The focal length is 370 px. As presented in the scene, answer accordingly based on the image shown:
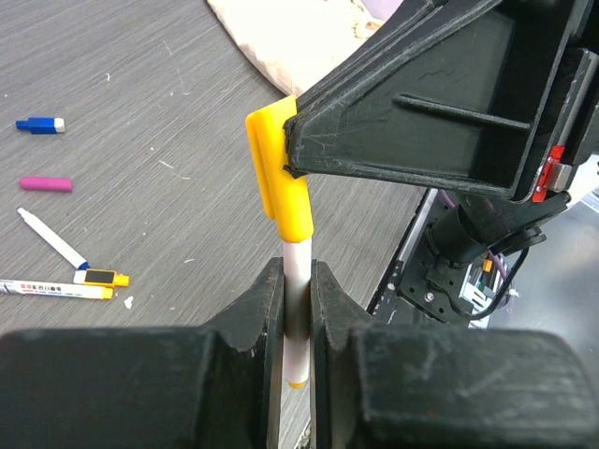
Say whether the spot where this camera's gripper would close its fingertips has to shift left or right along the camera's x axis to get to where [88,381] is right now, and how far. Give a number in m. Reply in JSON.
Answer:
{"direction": "left", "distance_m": 0.016}

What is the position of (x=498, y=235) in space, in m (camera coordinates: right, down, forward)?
(0.186, 0.008, 0.340)

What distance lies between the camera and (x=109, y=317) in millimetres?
311

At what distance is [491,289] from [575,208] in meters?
0.260

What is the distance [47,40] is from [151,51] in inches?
4.43

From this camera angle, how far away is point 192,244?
36.4 centimetres

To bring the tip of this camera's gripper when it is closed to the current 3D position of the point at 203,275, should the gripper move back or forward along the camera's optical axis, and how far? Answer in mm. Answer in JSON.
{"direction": "forward", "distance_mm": 204}

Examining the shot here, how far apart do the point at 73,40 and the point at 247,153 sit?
0.819ft

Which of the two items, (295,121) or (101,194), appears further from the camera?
(101,194)

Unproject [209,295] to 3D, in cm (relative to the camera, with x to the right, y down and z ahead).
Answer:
(-8.5, 6.5, 34.6)

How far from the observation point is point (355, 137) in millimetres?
103

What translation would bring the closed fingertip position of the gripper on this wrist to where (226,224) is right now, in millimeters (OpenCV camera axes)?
(-74, -18, 236)

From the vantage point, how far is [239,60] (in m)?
0.504

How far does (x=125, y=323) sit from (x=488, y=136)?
30.7 cm

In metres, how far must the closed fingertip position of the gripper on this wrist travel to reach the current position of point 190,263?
0.230

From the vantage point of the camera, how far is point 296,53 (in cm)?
48.0

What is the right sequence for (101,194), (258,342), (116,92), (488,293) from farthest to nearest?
(488,293) → (116,92) → (101,194) → (258,342)

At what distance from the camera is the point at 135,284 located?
33.0cm

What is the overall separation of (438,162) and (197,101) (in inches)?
15.50

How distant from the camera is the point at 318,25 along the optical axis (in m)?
0.522

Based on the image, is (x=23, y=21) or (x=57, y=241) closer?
(x=57, y=241)

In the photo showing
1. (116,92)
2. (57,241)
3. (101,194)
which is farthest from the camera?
(116,92)

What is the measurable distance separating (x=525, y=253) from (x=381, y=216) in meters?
0.159

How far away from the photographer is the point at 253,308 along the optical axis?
0.309 ft

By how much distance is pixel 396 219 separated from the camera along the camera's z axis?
46.0 cm

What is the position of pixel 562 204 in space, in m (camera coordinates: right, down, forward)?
(0.231, -0.019, 0.318)

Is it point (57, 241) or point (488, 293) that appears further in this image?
point (488, 293)
